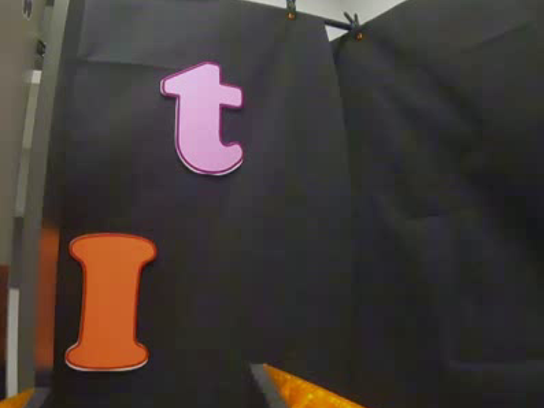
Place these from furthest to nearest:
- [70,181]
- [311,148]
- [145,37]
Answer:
[311,148], [145,37], [70,181]

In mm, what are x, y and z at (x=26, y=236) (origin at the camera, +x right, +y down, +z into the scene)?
(-200, 32, 319)

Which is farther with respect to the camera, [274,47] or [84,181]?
[274,47]

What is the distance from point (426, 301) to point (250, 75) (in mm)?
703

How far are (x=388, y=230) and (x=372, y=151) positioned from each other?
8.94 inches

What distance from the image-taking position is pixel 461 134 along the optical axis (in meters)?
0.907

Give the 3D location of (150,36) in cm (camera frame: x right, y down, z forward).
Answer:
(-25.6, -43.5, 90.2)

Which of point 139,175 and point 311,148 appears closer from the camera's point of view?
point 139,175

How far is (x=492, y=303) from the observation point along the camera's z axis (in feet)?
2.616

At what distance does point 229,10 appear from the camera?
1.023m

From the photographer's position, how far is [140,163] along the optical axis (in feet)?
2.769

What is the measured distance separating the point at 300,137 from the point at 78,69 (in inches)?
20.95

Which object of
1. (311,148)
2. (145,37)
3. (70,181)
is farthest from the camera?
(311,148)

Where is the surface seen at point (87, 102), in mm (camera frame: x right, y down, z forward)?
(-367, -239, 810)

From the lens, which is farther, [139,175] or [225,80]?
[225,80]

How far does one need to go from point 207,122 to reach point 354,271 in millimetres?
525

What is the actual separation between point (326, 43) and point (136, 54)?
0.538m

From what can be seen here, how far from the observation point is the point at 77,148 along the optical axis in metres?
0.788

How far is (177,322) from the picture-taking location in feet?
2.739

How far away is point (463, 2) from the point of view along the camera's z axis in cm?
90.1

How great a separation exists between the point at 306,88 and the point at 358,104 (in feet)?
0.541

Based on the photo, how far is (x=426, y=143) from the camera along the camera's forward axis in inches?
38.37

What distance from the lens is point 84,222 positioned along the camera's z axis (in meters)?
0.778
